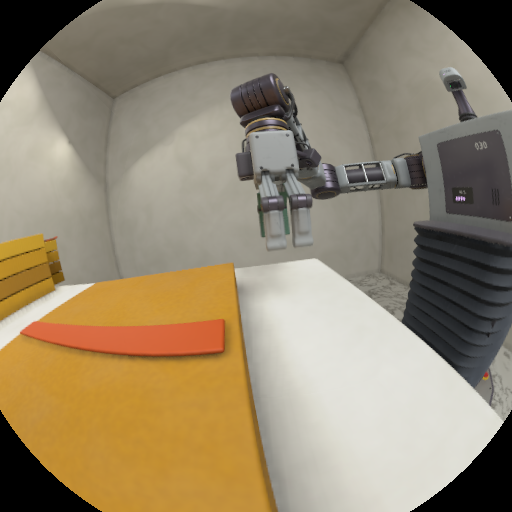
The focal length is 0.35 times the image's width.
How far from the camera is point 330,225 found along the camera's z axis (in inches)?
71.45

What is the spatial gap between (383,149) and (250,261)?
6.594ft

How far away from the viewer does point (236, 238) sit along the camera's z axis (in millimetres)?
1828

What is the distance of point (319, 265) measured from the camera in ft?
1.150

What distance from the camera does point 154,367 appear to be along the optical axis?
7.8 centimetres

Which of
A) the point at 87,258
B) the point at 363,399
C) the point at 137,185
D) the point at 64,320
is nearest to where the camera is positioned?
the point at 363,399

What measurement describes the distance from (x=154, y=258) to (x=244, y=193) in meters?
1.250

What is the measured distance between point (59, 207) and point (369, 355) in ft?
7.223

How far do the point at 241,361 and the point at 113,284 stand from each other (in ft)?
0.960

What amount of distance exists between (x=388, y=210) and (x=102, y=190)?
3458mm

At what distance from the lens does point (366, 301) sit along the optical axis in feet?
0.615

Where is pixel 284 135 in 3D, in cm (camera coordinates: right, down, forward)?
(3.5, -14.9, 18.6)

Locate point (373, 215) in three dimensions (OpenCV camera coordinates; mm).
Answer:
(1400, -482, 1793)

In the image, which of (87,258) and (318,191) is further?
(87,258)

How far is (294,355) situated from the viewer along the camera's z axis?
0.131 metres

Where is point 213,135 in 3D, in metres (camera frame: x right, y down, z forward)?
(-0.450, -1.276, 1.575)

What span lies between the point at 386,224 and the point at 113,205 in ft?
10.938

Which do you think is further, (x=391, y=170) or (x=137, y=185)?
(x=137, y=185)

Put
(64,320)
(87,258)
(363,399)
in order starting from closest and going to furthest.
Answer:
(363,399) < (64,320) < (87,258)

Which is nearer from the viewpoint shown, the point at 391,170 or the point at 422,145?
the point at 422,145

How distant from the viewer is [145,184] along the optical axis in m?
1.663

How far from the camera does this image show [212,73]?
1.352 meters

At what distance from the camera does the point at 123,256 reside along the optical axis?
1839 mm
